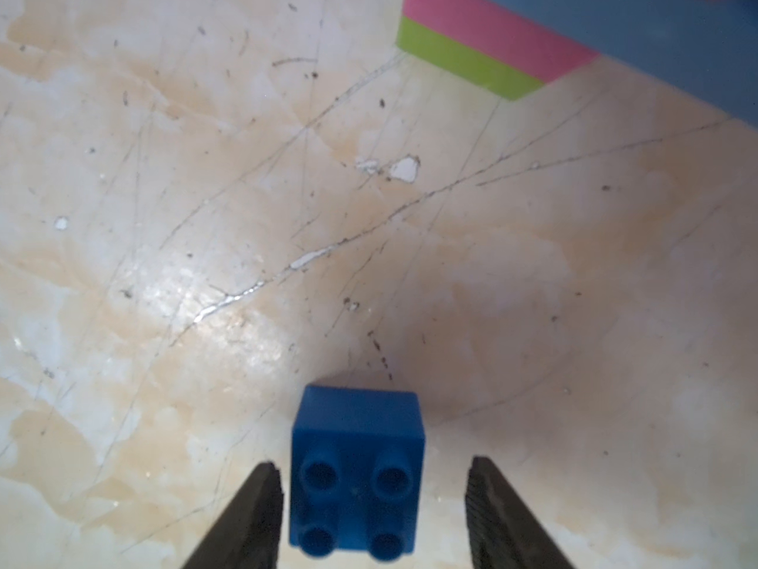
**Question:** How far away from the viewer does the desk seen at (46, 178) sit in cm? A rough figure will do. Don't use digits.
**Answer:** Ten centimetres

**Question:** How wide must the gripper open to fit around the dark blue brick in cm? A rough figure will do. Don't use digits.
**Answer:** Three centimetres

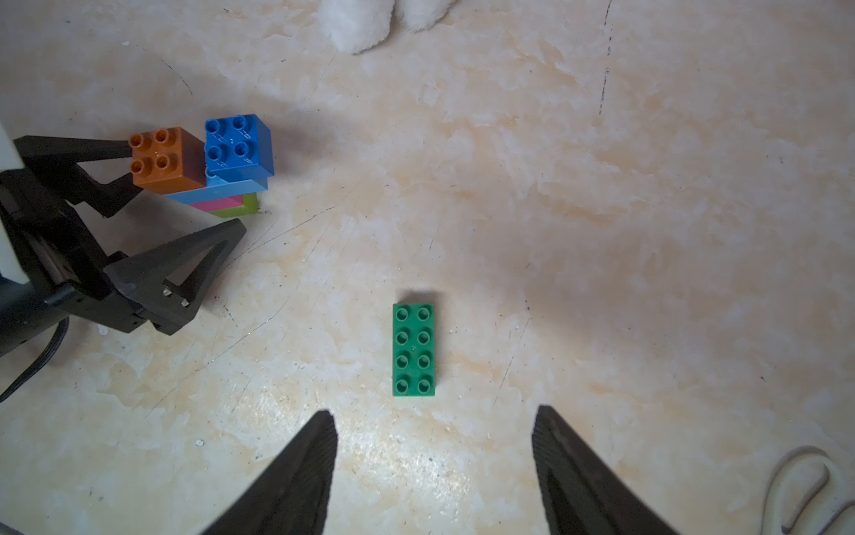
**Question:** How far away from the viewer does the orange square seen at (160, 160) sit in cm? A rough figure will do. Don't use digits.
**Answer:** Nineteen centimetres

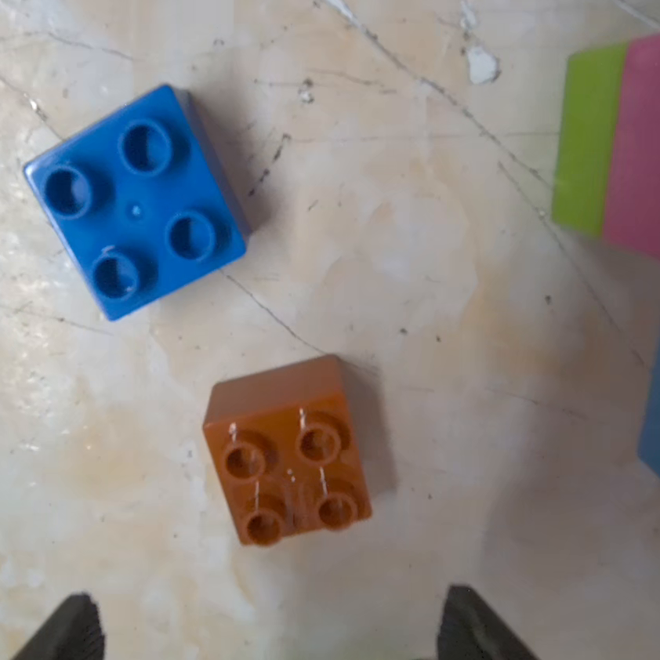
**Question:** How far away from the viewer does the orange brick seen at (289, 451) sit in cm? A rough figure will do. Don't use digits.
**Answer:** Twelve centimetres

